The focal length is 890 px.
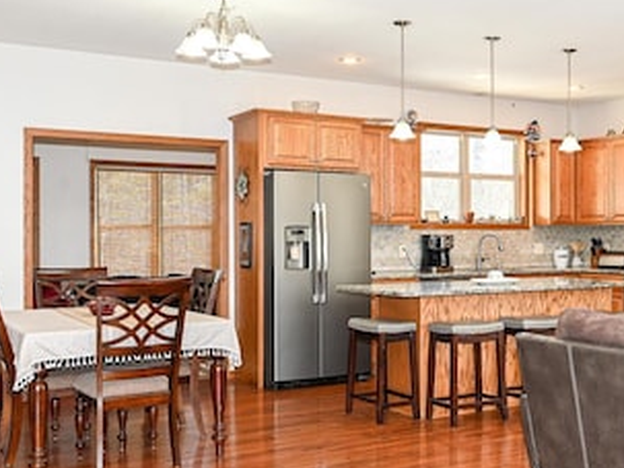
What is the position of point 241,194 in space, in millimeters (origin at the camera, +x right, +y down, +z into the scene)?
(-574, -331, 7662)

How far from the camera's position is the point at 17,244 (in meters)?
7.03

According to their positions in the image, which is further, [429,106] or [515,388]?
[429,106]

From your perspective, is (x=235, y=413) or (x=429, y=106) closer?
(x=235, y=413)

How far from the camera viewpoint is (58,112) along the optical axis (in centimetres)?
715

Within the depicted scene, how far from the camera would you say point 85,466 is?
16.0 ft

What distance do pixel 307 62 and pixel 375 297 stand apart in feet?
7.32

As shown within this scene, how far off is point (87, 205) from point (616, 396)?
774 centimetres

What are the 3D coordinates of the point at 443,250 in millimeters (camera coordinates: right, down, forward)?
(1294, 161, 8648)

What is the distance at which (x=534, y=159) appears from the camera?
9138 mm

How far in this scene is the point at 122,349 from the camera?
4.63 m

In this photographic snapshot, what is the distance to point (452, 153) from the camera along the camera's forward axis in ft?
29.1

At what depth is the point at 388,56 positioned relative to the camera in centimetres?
715

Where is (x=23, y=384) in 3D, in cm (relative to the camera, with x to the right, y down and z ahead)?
(-140, 74, 461)

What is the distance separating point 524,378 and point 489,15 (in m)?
2.95

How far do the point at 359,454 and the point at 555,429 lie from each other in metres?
1.67

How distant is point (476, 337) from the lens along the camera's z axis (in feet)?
18.2

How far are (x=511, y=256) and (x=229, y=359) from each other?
4.90m

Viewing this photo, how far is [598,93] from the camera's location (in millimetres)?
8726

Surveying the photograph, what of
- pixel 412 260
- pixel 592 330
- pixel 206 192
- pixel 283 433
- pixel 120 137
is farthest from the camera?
pixel 206 192

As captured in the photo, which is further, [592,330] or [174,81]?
[174,81]

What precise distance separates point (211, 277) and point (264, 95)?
2630 millimetres

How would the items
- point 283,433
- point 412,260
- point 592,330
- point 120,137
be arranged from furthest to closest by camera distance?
point 412,260
point 120,137
point 283,433
point 592,330
